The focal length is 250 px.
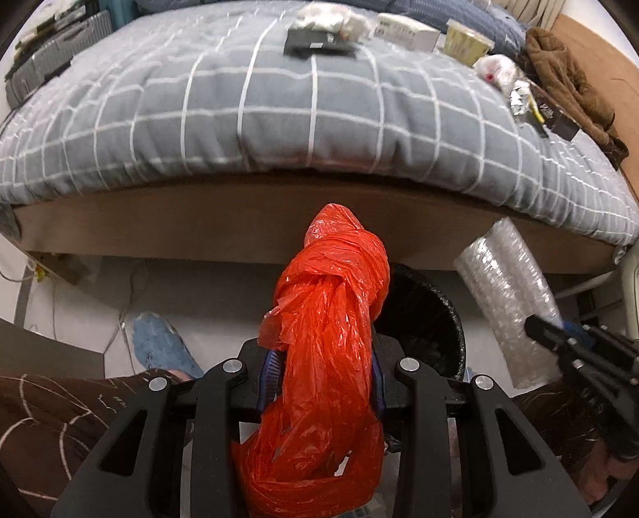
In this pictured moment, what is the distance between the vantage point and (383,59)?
16.3 cm

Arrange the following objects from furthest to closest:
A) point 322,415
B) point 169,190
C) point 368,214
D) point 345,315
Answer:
point 368,214 > point 169,190 > point 345,315 > point 322,415

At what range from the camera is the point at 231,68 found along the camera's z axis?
0.139 metres

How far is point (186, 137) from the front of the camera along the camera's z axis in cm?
14.9

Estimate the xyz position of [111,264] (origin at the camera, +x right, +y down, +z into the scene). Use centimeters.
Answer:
(-62.8, 1.6, 57.1)

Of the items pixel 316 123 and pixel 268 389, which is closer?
pixel 268 389

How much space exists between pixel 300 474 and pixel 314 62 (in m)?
0.230

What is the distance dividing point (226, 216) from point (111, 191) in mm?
140

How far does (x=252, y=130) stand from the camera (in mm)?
148

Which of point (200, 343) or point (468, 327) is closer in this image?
point (200, 343)

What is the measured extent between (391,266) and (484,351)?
50.1cm

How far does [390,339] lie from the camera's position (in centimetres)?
9.1

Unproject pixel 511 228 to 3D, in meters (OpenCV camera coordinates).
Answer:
(0.154, -0.025, 0.158)

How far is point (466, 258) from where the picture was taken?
181 mm

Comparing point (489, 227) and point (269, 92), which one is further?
point (489, 227)

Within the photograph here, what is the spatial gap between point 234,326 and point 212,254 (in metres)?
0.270

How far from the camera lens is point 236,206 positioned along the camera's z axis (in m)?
0.240

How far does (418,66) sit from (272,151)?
0.161 metres

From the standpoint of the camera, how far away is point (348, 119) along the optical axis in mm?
151

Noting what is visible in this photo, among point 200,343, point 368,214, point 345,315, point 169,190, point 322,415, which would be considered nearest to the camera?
point 322,415

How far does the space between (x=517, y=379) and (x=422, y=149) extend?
20.5cm

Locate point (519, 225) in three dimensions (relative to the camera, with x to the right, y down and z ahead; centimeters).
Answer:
(26.8, -4.6, 25.8)

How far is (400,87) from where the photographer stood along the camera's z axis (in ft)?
0.499
